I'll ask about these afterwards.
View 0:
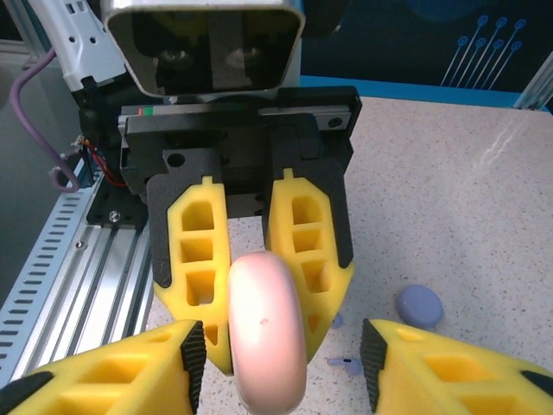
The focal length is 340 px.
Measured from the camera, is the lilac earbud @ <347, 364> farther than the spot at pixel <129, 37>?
Yep
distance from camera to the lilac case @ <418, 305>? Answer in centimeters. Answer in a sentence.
Along the camera's viewing axis, the lilac case @ <418, 305> is 37.3 cm out.
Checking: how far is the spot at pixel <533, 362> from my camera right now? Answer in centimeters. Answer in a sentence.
In camera coordinates, the spot at pixel <533, 362> has a depth of 36.3 cm.
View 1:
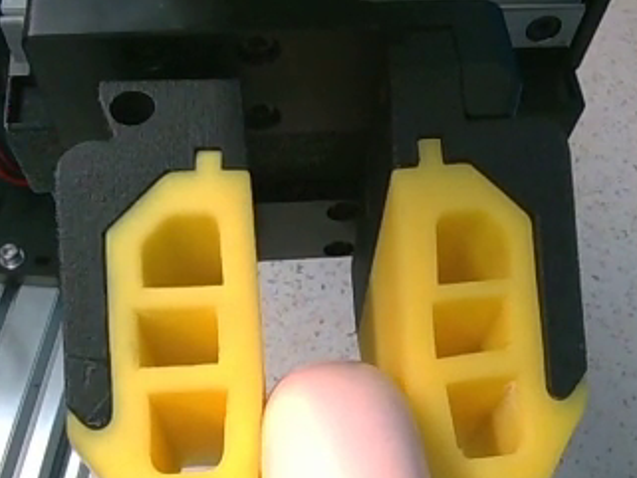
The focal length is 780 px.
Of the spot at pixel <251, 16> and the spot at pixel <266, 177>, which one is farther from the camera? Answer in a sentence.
For the spot at pixel <266, 177> versus the spot at pixel <251, 16>, the deeper object is the spot at pixel <266, 177>.
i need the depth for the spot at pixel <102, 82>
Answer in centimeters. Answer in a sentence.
The z-distance from the camera to the spot at pixel <102, 82> is 11.3 cm.
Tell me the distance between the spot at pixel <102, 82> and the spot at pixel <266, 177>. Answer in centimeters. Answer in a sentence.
The distance of the spot at pixel <102, 82> from the spot at pixel <266, 177> is about 4.2 cm.
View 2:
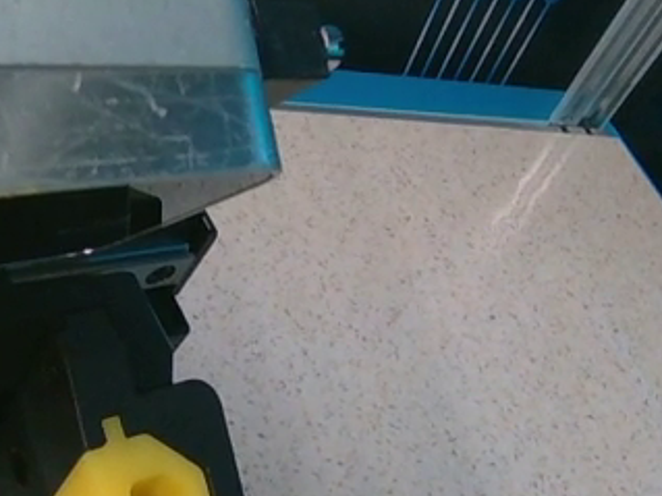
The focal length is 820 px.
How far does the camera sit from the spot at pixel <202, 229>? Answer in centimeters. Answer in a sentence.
The range from the camera to the spot at pixel <202, 229> is 15.0 cm.
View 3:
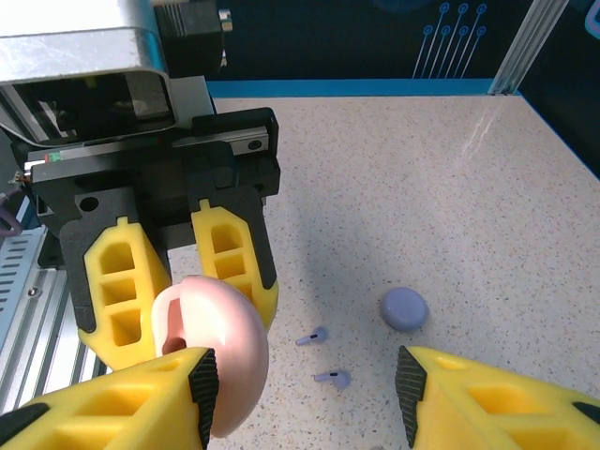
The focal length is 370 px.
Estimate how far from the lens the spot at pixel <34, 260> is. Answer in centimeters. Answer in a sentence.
In camera coordinates, the spot at pixel <34, 260> has a depth of 41.7 cm.
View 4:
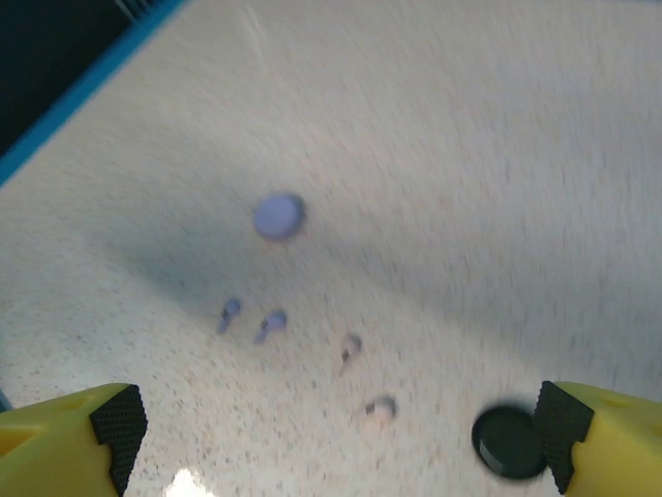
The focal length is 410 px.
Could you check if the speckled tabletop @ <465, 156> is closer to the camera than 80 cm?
Yep
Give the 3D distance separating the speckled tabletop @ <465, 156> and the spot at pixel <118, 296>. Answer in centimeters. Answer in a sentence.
The spot at pixel <118, 296> lies at a distance from the speckled tabletop @ <465, 156> of about 38.4 cm.
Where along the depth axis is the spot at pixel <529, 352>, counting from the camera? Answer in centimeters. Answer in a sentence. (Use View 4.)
Relative to the camera, the spot at pixel <529, 352> sits at a depth of 29.8 cm.
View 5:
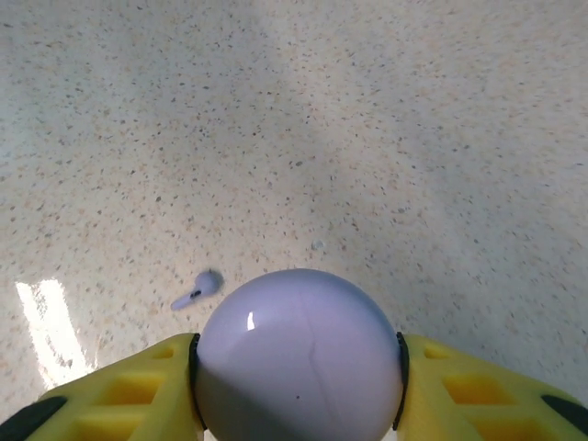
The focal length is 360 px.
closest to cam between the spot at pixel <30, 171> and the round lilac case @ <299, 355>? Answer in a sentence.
Between the round lilac case @ <299, 355> and the spot at pixel <30, 171>, the nearer to the camera turns out to be the round lilac case @ <299, 355>.
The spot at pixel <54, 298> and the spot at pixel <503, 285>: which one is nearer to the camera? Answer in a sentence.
Of the spot at pixel <503, 285> and the spot at pixel <54, 298>, the one nearer the lens is the spot at pixel <54, 298>.
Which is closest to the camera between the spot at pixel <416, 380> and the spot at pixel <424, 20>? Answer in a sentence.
Measured from the camera, the closer of the spot at pixel <416, 380> and the spot at pixel <424, 20> is the spot at pixel <416, 380>.
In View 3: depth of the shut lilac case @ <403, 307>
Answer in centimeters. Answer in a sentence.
The distance from the camera to the shut lilac case @ <403, 307> is 39.6 cm.
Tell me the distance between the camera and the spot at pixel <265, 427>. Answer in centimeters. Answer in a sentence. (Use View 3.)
From the lens, the spot at pixel <265, 427> is about 32.9 cm away.
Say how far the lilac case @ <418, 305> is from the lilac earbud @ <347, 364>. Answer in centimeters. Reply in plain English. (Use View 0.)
Straight-line distance, the lilac case @ <418, 305> to the lilac earbud @ <347, 364>: 10.5 cm.
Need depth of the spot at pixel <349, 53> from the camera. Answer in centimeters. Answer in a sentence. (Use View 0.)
In camera coordinates, the spot at pixel <349, 53> has a depth of 68.0 cm.
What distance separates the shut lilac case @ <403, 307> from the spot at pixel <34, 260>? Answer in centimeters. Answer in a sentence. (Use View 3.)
Measured in 3D, the distance from the shut lilac case @ <403, 307> to the spot at pixel <34, 260> is 42.0 cm.
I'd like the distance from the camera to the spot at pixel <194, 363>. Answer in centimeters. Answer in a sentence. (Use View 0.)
The camera is separated from the spot at pixel <194, 363> by 8.4 cm.
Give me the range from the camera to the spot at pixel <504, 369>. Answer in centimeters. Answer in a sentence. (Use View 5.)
The camera sees the spot at pixel <504, 369> at a depth of 7.0 cm.
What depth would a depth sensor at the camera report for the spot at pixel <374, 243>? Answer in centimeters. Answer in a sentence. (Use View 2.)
Relative to the camera, the spot at pixel <374, 243> sits at a depth of 62.0 cm.
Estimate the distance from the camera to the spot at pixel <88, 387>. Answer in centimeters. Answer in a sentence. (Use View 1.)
From where the picture was taken, the spot at pixel <88, 387> is about 10.0 cm away.
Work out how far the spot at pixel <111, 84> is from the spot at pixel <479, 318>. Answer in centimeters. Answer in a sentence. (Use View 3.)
Between the spot at pixel <111, 84> and the spot at pixel <479, 318>, the distance is 43.2 cm.
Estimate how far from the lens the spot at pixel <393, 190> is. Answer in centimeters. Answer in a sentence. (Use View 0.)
The camera sees the spot at pixel <393, 190> at a depth of 50.8 cm.
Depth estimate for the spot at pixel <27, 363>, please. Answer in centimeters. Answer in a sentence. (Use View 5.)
The spot at pixel <27, 363> has a depth from the camera of 21.8 cm.
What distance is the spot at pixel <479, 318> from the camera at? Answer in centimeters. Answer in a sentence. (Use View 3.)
The estimated depth of the spot at pixel <479, 318> from the camera is 41.6 cm.
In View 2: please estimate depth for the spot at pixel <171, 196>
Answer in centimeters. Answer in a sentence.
From where the picture was taken, the spot at pixel <171, 196> is about 7.5 cm away.
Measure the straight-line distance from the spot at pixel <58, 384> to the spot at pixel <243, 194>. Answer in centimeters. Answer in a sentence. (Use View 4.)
A string stretched from the spot at pixel <58, 384> to the spot at pixel <243, 194> would measure 26.5 cm.
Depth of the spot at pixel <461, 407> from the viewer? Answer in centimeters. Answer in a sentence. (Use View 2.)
The range from the camera to the spot at pixel <461, 407> is 53.6 cm.
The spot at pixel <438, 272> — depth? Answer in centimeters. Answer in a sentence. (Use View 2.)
Along the camera's viewing axis, the spot at pixel <438, 272> is 62.2 cm out.
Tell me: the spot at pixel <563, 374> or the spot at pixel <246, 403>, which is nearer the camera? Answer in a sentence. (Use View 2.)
Looking at the spot at pixel <563, 374> and the spot at pixel <246, 403>, the camera sits closer to the spot at pixel <246, 403>.
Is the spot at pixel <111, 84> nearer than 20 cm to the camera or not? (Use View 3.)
Yep
